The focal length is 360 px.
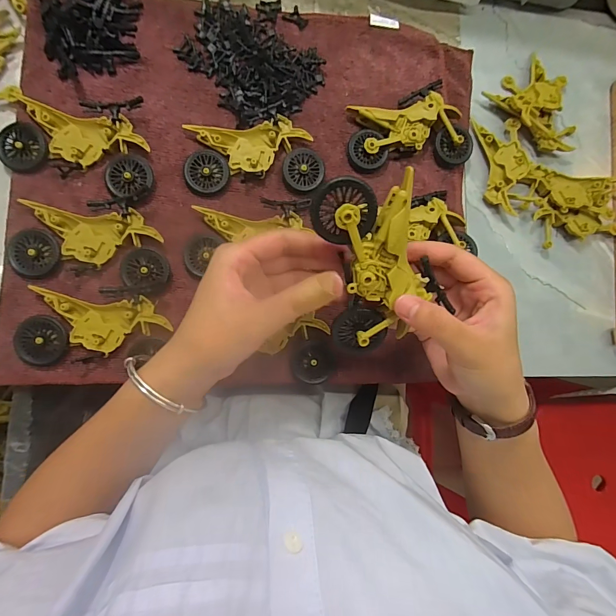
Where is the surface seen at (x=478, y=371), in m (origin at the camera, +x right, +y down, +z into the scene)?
(0.104, 0.039, 0.218)

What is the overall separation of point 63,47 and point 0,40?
50mm

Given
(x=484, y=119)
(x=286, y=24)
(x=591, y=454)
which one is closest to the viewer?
(x=286, y=24)

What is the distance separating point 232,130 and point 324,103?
3.60 inches

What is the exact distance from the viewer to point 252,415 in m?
0.366

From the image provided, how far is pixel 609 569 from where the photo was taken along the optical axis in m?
0.263

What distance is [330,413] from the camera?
0.370 metres

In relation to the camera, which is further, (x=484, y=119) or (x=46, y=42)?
(x=484, y=119)

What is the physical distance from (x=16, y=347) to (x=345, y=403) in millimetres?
289

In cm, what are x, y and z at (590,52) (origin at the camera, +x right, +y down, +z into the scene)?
(30.5, -27.5, 38.6)

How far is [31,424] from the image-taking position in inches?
14.48

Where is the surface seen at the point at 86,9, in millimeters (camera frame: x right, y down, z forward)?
(-178, -240, 287)

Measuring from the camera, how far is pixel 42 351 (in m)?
0.274

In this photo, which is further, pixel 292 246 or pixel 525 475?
pixel 525 475

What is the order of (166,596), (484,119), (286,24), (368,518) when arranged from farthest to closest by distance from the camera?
(484,119) → (286,24) → (368,518) → (166,596)

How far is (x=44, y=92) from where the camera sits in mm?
294

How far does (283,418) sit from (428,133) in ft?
1.009

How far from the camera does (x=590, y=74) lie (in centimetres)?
38.4

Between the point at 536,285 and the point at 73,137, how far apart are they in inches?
17.21

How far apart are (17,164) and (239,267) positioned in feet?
0.718

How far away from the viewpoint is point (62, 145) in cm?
28.8

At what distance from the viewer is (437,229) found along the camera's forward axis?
0.328 metres

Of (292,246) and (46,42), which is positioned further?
(46,42)
